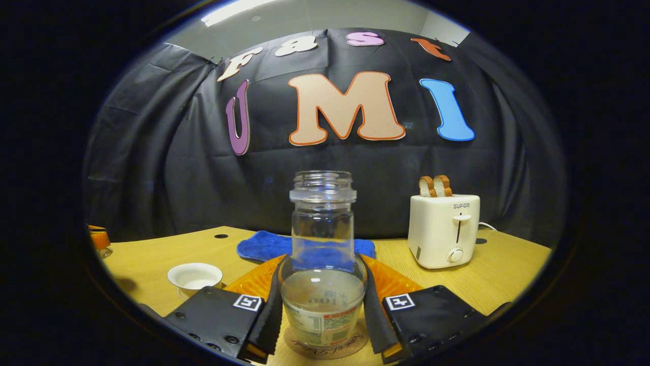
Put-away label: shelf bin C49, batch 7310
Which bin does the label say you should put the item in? The item should go in bin C49.
Quick one: the toaster at column 444, row 231 or pixel column 265, row 112, which is farther out from the camera? Answer in a sentence. Between pixel column 265, row 112 and the toaster at column 444, row 231, the greater distance from the camera belongs to pixel column 265, row 112.
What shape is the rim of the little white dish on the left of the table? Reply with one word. Round
Depth of pixel column 287, row 240 from the viewer? Answer in a sentence. The distance from the camera to pixel column 287, row 240 is 41.8 centimetres.
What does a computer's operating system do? It manages the computer's hardware and lets other programs run on it.
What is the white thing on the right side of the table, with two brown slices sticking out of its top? It is a toaster.
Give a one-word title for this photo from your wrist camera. Tabletop
